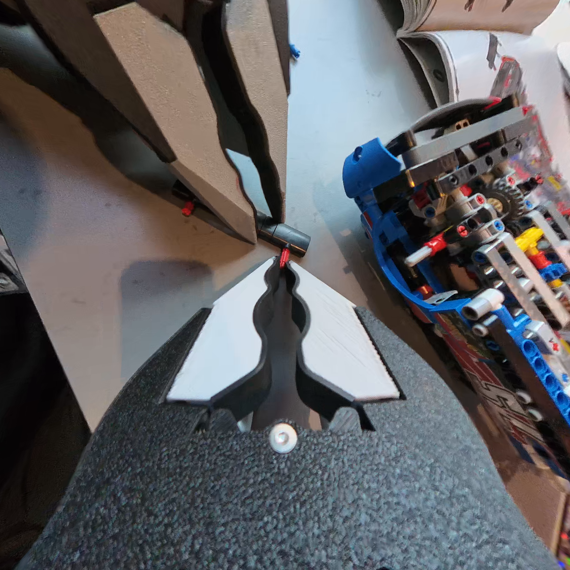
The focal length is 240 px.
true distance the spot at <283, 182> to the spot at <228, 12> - 6.6 centimeters
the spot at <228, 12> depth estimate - 8.9 centimeters
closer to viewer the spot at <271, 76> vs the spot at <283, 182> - the spot at <271, 76>
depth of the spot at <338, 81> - 20.4 centimeters
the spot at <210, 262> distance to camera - 14.4 centimeters
